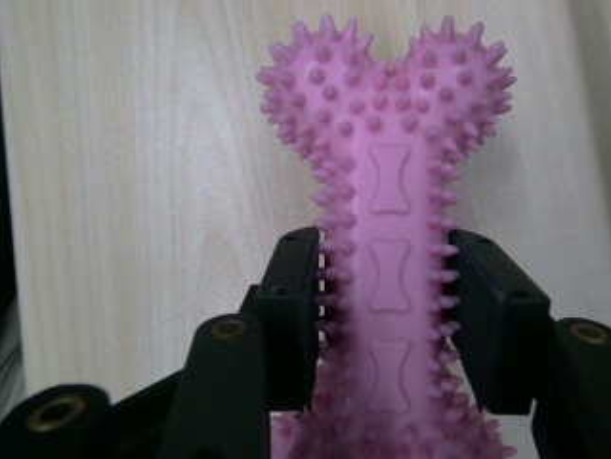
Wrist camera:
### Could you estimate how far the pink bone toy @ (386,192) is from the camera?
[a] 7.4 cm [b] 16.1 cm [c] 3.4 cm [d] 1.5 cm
a

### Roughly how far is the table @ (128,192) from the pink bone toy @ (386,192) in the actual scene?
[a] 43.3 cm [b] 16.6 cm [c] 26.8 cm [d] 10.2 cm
d

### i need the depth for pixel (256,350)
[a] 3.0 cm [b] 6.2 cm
b

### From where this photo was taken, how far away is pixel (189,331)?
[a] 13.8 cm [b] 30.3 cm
a

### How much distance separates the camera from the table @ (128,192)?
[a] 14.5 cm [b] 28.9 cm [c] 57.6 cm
a

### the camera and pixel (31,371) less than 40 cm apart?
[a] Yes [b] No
a

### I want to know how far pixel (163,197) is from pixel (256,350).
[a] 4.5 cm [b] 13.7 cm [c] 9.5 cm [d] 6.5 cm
c

